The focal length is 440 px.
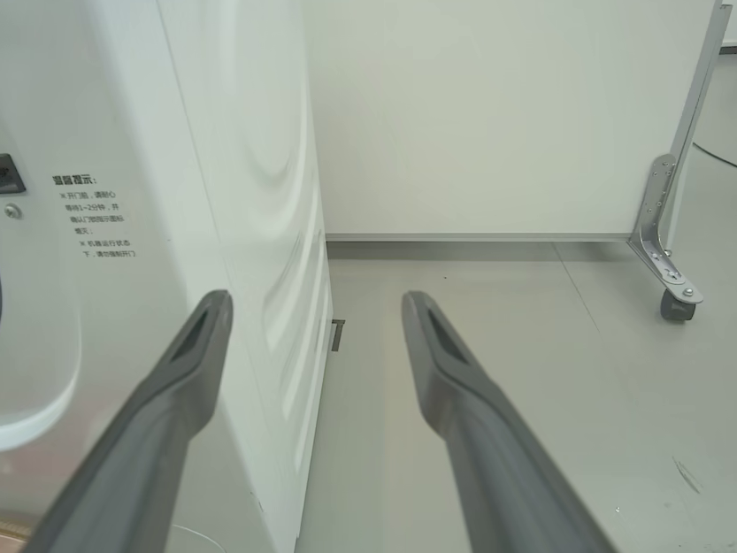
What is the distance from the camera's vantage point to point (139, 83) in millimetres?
178

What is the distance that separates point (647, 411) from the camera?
0.663 meters

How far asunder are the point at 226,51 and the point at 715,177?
1470 millimetres

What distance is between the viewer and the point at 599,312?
2.760ft

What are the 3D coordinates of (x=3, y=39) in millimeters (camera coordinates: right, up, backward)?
(-145, 96, -153)

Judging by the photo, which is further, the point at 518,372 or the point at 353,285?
the point at 353,285

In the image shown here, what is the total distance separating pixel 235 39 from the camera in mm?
304

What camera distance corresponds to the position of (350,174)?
0.844 metres

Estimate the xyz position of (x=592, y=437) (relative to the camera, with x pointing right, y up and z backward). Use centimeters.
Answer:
(29.9, -21.9, -62.7)

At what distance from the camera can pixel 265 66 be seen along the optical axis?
1.254 ft

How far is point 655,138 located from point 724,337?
0.348 metres

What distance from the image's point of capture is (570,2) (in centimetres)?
70.0

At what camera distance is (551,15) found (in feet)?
2.325

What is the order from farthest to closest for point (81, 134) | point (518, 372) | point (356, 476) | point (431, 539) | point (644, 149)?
1. point (644, 149)
2. point (518, 372)
3. point (356, 476)
4. point (431, 539)
5. point (81, 134)

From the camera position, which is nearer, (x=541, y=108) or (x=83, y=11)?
(x=83, y=11)

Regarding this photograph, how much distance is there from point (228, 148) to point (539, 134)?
2.171ft

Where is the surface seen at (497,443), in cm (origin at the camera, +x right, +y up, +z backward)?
(2.1, -2.7, -7.4)

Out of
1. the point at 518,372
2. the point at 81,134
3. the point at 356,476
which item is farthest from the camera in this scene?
the point at 518,372

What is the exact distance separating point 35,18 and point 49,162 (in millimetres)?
59

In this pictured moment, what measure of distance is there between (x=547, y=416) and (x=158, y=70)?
65.3cm

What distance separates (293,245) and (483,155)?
0.474m

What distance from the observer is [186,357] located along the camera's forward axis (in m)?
0.081

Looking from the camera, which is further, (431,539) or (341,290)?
(341,290)
